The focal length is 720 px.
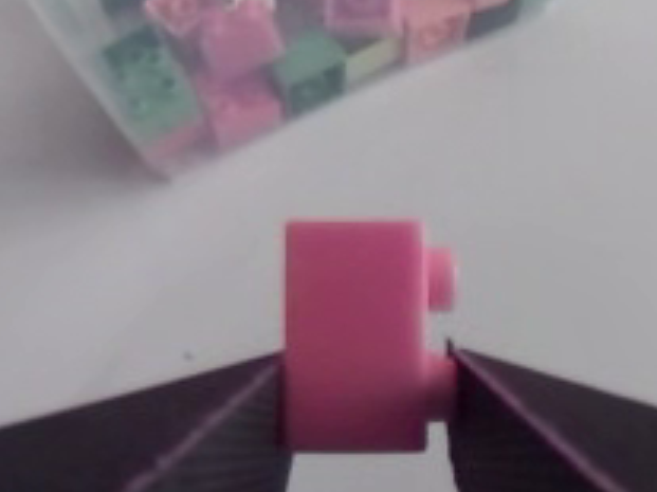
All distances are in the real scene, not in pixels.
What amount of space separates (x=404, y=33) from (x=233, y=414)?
27.1 cm

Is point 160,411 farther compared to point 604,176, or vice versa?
point 604,176

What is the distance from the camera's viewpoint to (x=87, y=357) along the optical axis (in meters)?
0.295

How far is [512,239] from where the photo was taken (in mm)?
308

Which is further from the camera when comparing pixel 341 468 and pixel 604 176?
pixel 604 176

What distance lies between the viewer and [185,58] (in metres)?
0.255

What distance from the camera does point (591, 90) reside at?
0.337 meters

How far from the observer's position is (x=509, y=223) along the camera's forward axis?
1.019 feet

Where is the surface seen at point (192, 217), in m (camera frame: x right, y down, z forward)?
(-0.061, -0.012, 0.319)

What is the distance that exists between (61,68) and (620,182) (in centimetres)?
29.1

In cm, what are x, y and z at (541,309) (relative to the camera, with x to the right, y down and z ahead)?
(8.9, 2.8, 29.4)

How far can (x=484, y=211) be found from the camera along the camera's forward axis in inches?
12.37

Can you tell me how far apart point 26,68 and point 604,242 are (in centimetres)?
30.9

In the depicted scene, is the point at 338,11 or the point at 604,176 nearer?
the point at 338,11

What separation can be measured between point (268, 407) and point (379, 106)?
267 millimetres

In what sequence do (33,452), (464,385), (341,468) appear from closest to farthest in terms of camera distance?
(33,452) < (464,385) < (341,468)

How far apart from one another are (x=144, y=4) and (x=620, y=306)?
0.226m

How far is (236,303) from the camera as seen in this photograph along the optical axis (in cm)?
30.2

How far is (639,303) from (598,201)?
0.051 meters

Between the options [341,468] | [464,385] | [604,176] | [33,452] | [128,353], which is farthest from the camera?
[604,176]

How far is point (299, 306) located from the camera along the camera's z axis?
96mm

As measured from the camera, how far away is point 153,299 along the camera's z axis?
0.998 feet

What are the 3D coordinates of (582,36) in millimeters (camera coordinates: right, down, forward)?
(134, -110, 352)
